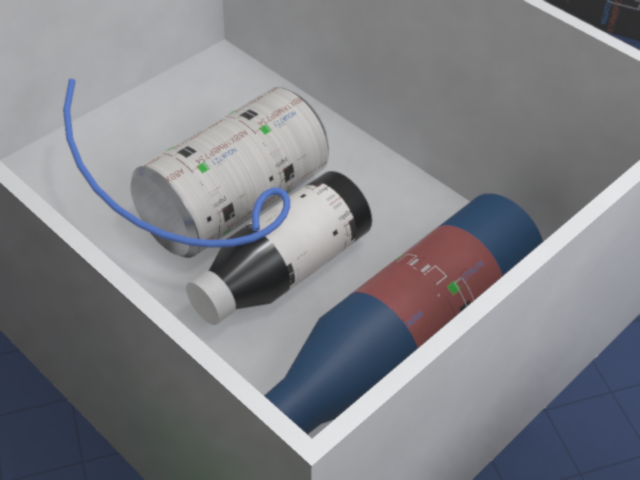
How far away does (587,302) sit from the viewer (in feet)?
1.680

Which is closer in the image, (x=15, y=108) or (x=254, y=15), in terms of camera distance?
(x=15, y=108)

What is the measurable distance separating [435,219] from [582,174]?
11.4 centimetres

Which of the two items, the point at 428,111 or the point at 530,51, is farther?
the point at 428,111

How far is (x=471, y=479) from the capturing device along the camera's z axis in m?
0.540

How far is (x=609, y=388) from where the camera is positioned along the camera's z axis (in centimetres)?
58.4

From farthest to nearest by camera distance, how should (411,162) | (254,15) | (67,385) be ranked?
(254,15)
(411,162)
(67,385)

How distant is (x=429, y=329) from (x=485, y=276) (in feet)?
0.168

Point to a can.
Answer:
[230, 169]

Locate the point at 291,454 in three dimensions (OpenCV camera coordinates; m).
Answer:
(-0.010, 0.078, 0.362)

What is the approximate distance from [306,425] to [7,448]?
169mm

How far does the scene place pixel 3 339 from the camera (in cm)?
59.7

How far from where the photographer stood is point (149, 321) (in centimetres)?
39.9

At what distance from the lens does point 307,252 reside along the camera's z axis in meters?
0.599

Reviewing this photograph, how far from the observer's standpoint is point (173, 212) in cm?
60.2

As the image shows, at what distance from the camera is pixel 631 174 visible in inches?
18.15

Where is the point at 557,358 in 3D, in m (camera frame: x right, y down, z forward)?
(0.128, 0.064, 0.531)

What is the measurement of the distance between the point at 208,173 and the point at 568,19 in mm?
229
